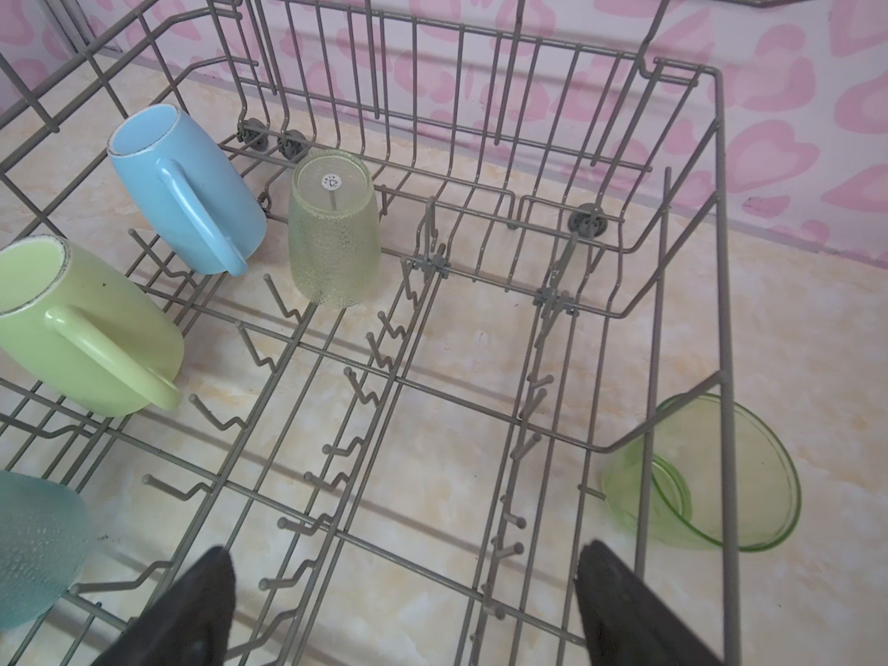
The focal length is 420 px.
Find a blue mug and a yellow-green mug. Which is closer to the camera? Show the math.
Blue mug: pixel (187, 187), depth ≈ 29.3 cm
Yellow-green mug: pixel (58, 309), depth ≈ 23.3 cm
Comparison: 23.3 < 29.3
Closer: yellow-green mug
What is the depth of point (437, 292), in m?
0.404
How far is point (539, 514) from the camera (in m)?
0.300
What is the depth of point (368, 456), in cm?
33.0
